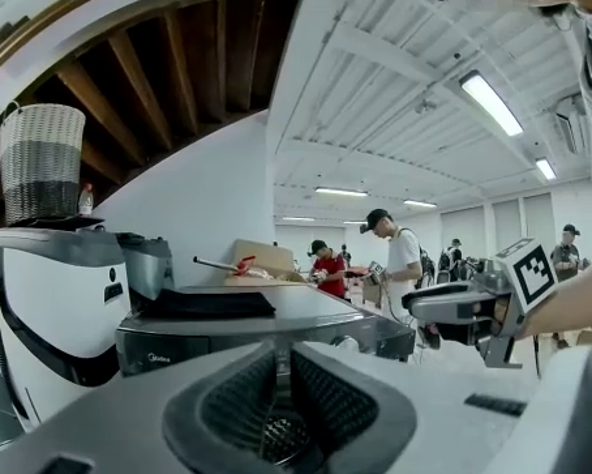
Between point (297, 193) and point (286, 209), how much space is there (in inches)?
25.04

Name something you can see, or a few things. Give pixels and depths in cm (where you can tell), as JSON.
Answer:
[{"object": "woven basket", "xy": [43, 159]}, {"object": "machine", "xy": [261, 325], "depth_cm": 38.8}]

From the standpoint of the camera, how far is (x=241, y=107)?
1.694 metres

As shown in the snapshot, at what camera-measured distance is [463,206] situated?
197.24 inches

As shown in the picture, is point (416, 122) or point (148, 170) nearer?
point (148, 170)

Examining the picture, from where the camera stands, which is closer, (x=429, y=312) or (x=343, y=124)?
(x=429, y=312)

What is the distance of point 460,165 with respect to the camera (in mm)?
3151

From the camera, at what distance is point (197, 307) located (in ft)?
1.479

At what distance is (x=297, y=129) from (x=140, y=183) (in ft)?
6.609

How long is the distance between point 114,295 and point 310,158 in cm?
327.0

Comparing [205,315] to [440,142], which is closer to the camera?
[205,315]

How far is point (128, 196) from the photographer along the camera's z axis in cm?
142.4

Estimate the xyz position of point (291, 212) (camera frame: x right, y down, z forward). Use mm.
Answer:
(-117, -647, 5085)

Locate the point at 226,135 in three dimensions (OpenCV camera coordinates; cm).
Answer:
(-67.3, -101.0, 175.9)

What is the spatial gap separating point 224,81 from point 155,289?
5.329 feet

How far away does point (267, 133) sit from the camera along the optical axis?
215.8 cm

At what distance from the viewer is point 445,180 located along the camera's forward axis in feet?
12.896

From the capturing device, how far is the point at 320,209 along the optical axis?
17.391 feet
